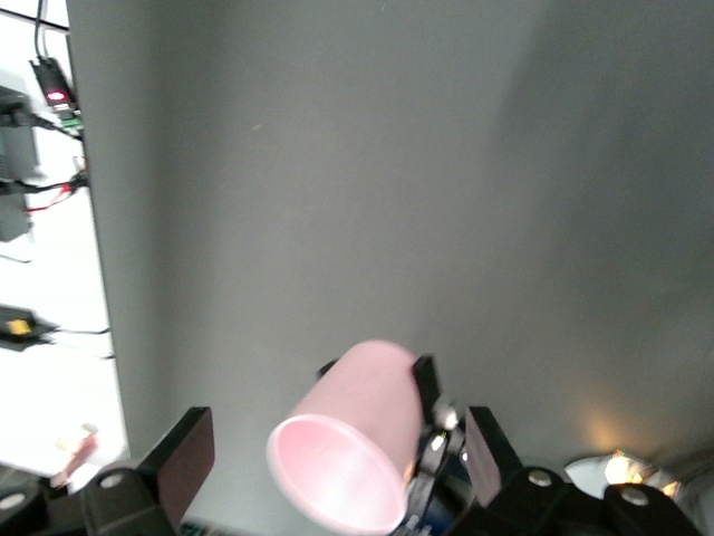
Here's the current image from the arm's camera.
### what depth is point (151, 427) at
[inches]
about 37.9in

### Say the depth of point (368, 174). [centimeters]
about 56.9cm

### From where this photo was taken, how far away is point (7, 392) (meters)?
about 0.963m

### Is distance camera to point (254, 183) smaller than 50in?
yes

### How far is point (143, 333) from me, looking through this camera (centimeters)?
about 79.7cm

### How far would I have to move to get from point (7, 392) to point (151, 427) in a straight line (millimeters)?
about 333mm

